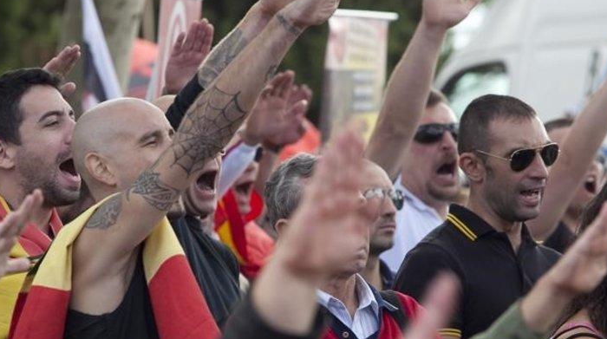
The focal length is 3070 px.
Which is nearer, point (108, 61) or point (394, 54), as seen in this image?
point (108, 61)

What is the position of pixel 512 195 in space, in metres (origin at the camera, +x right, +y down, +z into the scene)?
(0.75, 0.09, 11.00)

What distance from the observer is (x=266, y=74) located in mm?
8243

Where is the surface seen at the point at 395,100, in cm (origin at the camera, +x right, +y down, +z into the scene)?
(35, -27, 1177)

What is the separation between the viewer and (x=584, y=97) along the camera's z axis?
71.0 ft

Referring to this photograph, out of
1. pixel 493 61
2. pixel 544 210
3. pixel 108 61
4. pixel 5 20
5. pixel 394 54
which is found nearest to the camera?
pixel 544 210

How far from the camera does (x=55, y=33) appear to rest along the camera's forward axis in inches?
1698

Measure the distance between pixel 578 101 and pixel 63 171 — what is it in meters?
12.1

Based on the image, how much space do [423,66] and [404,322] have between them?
101 inches

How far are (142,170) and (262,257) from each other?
4725 millimetres

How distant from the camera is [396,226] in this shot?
12.7 m

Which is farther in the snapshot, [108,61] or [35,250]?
[108,61]

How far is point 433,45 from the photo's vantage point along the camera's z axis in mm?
11572

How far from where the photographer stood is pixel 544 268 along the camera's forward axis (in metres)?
11.0

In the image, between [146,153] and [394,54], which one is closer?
[146,153]

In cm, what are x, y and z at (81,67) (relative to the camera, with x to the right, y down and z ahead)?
(-120, -56, 1667)

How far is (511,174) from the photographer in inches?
436

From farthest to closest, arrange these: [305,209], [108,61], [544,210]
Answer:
[108,61]
[544,210]
[305,209]

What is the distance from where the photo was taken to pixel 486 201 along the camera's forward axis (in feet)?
36.3

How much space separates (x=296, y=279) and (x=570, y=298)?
133 cm

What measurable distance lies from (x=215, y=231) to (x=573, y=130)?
1706mm

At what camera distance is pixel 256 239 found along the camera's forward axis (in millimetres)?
13811

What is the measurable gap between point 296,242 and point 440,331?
5.27 meters
